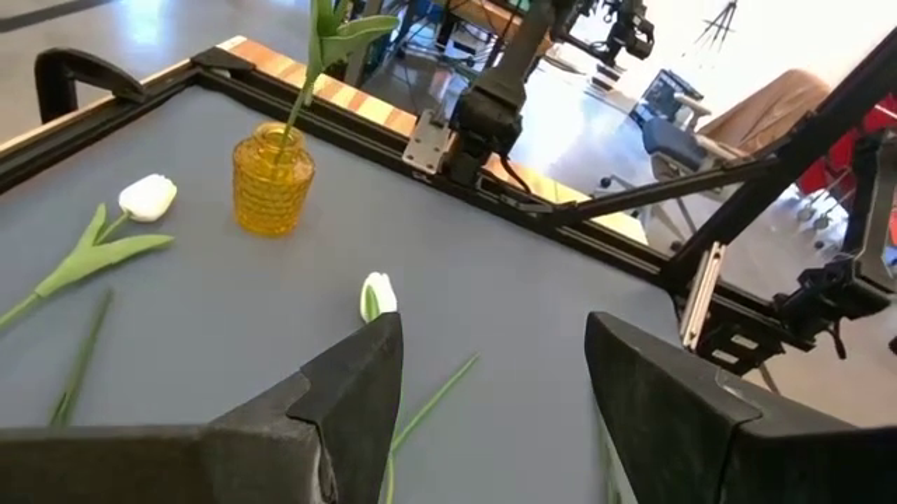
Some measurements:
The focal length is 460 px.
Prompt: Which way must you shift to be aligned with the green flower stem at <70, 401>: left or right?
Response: Looks like left.

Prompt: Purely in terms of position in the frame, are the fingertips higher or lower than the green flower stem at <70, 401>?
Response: The fingertips are higher in the frame.

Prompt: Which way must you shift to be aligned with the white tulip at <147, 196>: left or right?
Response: Looks like left.

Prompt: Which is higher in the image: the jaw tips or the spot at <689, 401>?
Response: The jaw tips are higher in the image.

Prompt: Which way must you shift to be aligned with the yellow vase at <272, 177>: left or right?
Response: Looks like left.

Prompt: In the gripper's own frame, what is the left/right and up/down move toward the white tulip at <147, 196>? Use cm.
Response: The gripper should go 27.7 centimetres left and 2.9 centimetres down.

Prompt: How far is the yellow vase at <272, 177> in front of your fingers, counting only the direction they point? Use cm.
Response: Estimated 30.9 centimetres.

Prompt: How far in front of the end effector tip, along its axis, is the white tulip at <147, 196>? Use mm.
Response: Still 289 millimetres.

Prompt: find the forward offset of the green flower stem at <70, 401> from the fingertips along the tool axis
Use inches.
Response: 5.5 inches forward.

